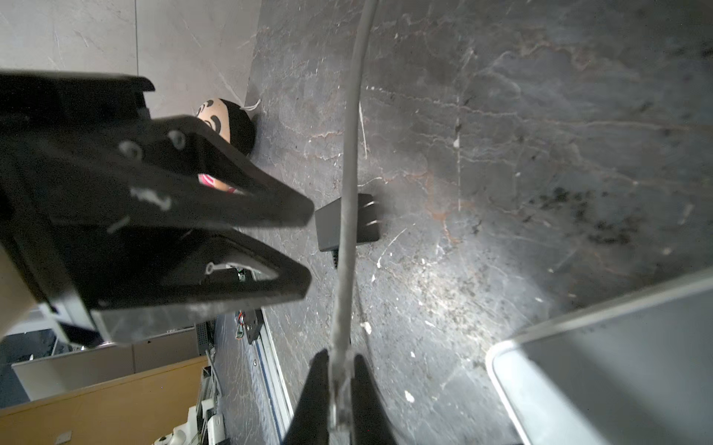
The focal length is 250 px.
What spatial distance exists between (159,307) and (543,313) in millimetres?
157

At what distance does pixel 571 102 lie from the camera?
0.330 ft

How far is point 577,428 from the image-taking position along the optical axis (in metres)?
0.08

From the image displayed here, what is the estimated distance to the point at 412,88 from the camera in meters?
0.17

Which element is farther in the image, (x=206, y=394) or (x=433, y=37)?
(x=206, y=394)

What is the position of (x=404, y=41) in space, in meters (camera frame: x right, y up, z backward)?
(0.043, 0.117, -0.171)

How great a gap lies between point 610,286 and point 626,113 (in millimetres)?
58

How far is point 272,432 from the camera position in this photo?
0.36 m

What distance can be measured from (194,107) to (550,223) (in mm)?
648

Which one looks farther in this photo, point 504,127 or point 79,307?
point 504,127

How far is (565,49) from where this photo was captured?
10.2 cm

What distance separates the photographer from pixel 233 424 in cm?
53.6

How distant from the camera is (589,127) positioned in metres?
0.10

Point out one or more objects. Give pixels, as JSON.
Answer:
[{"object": "gray cable", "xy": [350, 154]}]

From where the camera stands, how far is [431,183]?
15.3 centimetres

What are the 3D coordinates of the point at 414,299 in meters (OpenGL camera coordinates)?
(0.047, -0.046, -0.162)

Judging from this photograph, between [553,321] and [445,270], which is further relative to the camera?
[445,270]

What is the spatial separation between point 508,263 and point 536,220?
2.2cm
